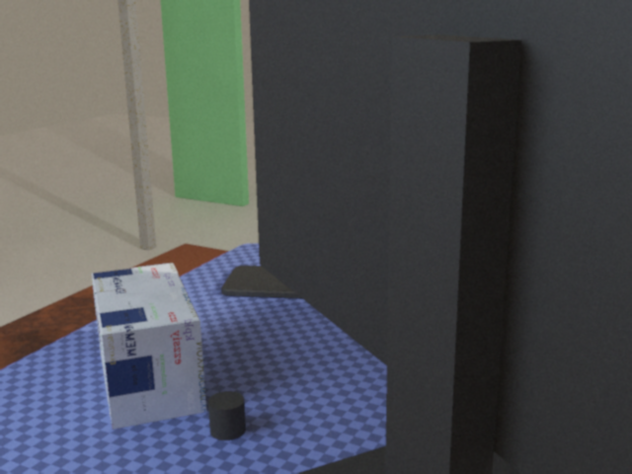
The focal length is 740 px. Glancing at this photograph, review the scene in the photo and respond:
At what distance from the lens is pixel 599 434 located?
0.285 m

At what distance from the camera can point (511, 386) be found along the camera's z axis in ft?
1.082

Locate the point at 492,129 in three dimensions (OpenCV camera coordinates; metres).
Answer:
(0.070, -0.043, 0.295)

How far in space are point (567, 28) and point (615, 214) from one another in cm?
7.0

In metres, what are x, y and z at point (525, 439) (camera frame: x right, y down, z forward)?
(0.092, 0.089, 0.326)

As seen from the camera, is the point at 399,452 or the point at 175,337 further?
the point at 175,337

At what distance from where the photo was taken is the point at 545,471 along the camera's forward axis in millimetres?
317

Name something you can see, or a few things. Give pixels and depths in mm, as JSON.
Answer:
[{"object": "box", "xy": [148, 345], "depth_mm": 529}, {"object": "cap", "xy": [226, 416], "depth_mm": 518}]

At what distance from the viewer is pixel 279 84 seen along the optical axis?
1.670 feet

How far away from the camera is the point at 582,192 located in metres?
0.275

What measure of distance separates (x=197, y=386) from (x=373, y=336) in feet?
0.569

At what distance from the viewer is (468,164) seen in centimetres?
29.4

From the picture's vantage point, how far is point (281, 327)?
704mm

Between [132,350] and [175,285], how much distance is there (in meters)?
0.086

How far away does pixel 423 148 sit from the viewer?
12.49 inches

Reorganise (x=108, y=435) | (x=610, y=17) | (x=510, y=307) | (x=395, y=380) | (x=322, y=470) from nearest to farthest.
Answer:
(x=610, y=17) < (x=510, y=307) < (x=395, y=380) < (x=322, y=470) < (x=108, y=435)

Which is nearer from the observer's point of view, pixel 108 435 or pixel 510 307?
pixel 510 307

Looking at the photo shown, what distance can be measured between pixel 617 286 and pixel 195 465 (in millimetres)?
327
